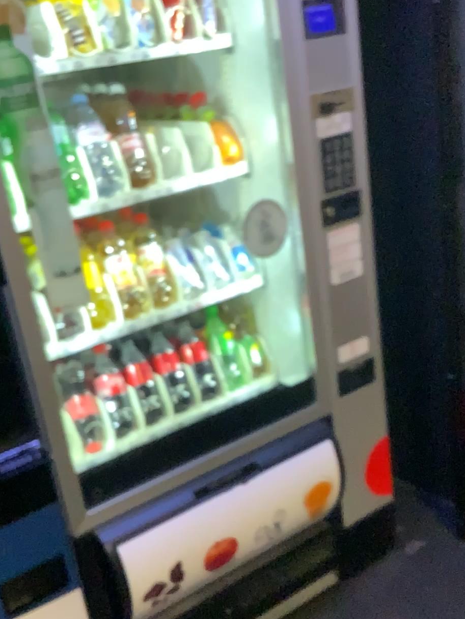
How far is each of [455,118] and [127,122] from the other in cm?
73

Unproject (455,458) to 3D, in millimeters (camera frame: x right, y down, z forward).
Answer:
(618, 412, 2245)

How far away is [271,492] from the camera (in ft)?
5.96

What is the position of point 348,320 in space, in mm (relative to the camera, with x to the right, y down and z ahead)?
(273, 26, 1933)

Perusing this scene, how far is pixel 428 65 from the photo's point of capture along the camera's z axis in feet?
6.62

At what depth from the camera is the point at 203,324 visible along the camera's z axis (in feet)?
7.14

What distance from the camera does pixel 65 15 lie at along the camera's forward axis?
167 cm

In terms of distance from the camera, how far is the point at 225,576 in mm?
1862

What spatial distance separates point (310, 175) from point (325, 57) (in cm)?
25

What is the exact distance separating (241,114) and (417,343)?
85cm

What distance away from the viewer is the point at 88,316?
1.83 m

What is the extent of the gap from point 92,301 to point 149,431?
32 cm

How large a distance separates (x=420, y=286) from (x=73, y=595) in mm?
1246

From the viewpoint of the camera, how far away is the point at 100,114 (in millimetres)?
1825

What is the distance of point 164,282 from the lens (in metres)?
1.88

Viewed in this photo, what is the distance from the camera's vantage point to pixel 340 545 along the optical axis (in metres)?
2.17

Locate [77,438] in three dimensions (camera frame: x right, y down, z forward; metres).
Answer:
(-0.34, 0.29, 1.82)
